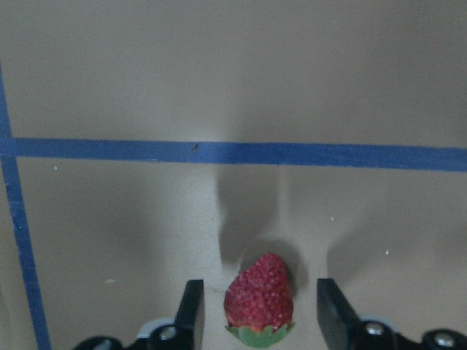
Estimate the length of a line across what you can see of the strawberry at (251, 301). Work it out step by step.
True size ≈ 2.9 cm
Endpoints: (224, 305), (291, 297)
Size in the image = √((291 - 224)² + (305 - 297)²) = 67 px
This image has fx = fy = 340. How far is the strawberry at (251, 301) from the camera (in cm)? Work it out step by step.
Distance from the camera = focal length · true size / size in the image = 340 · 2.9 / 67 = 14.7 cm
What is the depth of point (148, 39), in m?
0.145
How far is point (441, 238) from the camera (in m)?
0.147
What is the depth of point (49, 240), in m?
0.183
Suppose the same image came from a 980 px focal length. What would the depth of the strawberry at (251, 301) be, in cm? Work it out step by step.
Distance from the camera = focal length · true size / size in the image = 980 · 2.9 / 67 = 42.4 cm
